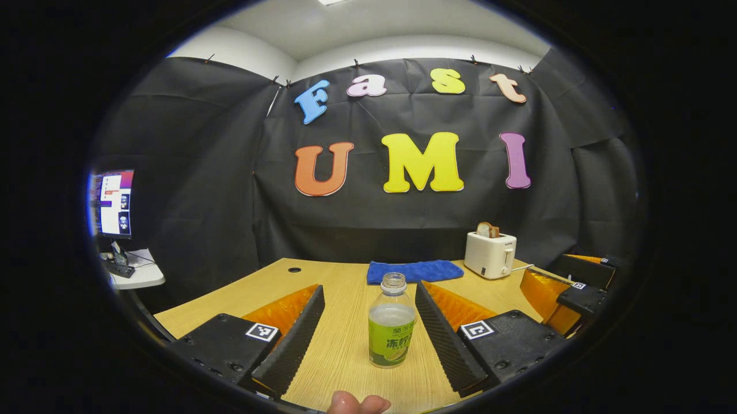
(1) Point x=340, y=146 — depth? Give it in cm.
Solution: 78.3
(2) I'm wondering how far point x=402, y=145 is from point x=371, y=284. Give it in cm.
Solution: 61.4
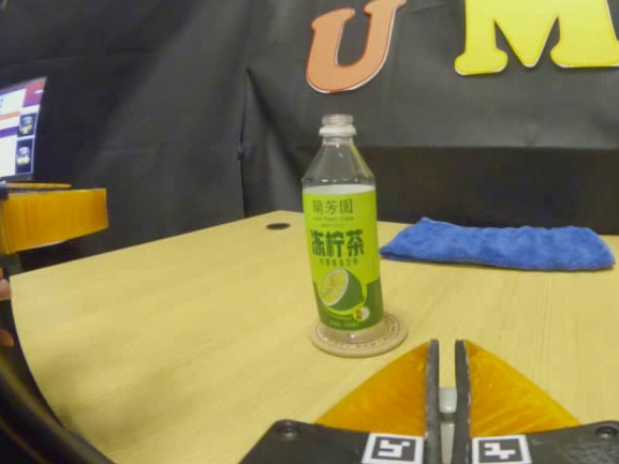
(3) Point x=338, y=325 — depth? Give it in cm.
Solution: 27.8
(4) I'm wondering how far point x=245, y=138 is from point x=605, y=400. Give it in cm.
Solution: 114.1
